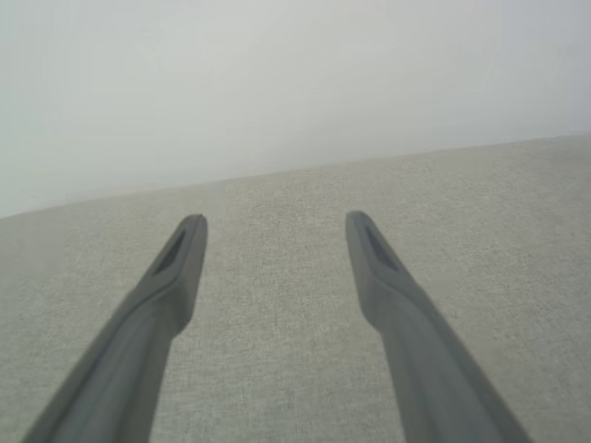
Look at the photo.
1. Which object, point 296,191 or point 316,362, has more distance to the camera?
(A) point 316,362
(B) point 296,191
B
2. Estimate, in the real 3D scene, the distance from point 144,210 to point 296,191.
(A) 24.1 centimeters
(B) 17.0 centimeters
B
3. i need the depth for point 89,186
(A) 62.0 centimeters
(B) 134.1 centimeters
A
4. Determine whether point 209,313 is located at a distance greater than 20 centimeters from the camera.
(A) No
(B) Yes
B
5. What's the camera's distance to point 144,210?
(A) 76.9 centimeters
(B) 54.4 centimeters
(C) 38.5 centimeters
C
6. Could you estimate how far point 482,148 is from the camera?
(A) 25.1 centimeters
(B) 41.7 centimeters
(C) 69.3 centimeters
(D) 115.2 centimeters
B
7. Could you estimate how far point 349,366 is from the camera?
(A) 5.0 centimeters
(B) 2.5 centimeters
(C) 20.0 centimeters
(D) 10.0 centimeters
C
